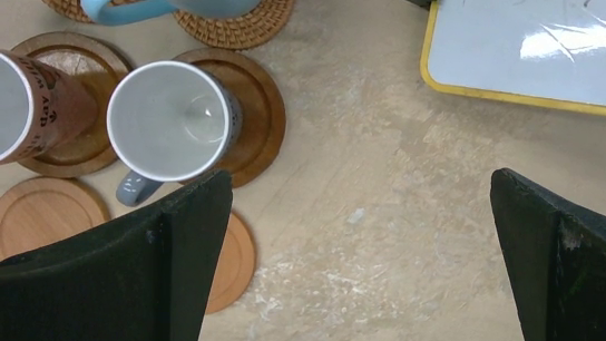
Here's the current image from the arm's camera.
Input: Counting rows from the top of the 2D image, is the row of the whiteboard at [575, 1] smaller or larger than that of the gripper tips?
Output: smaller
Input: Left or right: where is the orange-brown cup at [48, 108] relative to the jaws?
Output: left
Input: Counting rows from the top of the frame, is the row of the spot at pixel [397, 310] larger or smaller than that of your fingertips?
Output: larger
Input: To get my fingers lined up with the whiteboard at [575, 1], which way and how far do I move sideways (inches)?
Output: 5.4 right
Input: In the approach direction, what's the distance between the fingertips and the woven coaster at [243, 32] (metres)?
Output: 0.189
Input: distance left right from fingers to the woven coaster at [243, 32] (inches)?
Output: 3.6 left
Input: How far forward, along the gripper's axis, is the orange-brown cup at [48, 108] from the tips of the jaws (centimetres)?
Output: 8.9
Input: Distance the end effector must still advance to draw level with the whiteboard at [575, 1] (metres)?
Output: 0.158
